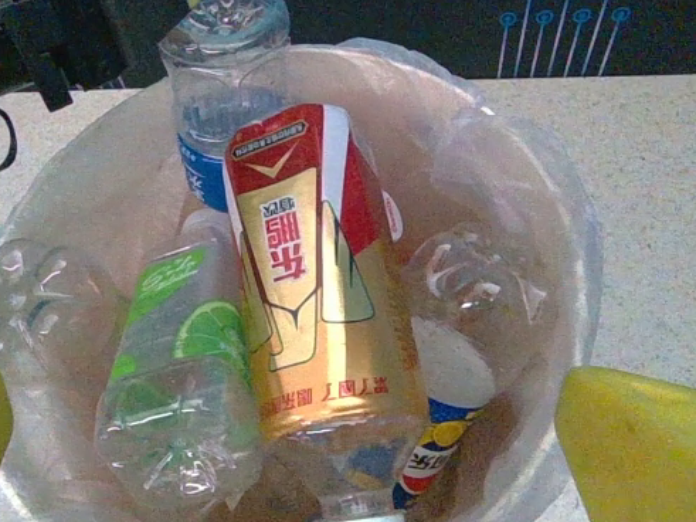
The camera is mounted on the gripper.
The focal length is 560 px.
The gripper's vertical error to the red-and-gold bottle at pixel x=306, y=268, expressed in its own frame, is 4.8 centimetres down.
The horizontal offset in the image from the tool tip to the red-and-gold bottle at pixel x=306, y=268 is 1.1 centimetres right.
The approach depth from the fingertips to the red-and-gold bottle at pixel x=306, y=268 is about 10.7 centimetres.
